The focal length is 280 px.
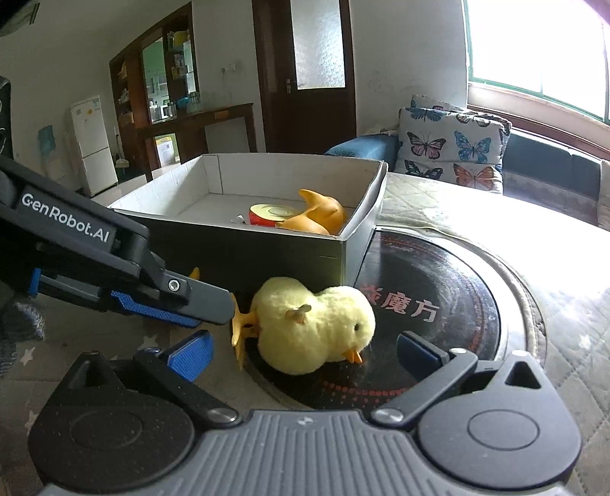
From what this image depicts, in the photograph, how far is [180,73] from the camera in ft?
8.210

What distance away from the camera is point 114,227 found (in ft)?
0.259

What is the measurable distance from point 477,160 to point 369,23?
1.173 meters

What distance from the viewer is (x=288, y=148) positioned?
244.1cm

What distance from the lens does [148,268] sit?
9.4 cm

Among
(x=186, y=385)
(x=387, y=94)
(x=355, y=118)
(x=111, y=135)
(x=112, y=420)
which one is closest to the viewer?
(x=112, y=420)

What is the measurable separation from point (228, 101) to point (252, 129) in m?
0.403

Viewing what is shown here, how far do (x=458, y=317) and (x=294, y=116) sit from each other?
96.95 inches

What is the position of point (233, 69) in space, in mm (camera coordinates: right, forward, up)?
(-648, 2049, 1746)

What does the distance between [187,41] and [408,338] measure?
3476 millimetres

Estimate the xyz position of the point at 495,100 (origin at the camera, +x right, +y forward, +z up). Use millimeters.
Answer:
(1488, 1573, 1285)

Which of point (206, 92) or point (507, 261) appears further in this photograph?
point (206, 92)

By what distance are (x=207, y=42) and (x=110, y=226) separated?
2.965m

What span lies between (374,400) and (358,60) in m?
2.057

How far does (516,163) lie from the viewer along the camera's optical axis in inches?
48.36

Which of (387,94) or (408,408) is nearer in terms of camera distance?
(408,408)

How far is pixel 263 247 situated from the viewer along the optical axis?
19.8 centimetres

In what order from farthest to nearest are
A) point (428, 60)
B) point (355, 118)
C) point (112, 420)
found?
1. point (355, 118)
2. point (428, 60)
3. point (112, 420)

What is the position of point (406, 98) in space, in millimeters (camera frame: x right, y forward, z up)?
(666, 1546, 1086)

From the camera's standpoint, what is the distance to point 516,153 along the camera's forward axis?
3.961 feet

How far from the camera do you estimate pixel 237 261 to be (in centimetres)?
21.7

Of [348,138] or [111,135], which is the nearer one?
[348,138]

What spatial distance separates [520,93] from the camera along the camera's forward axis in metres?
1.416
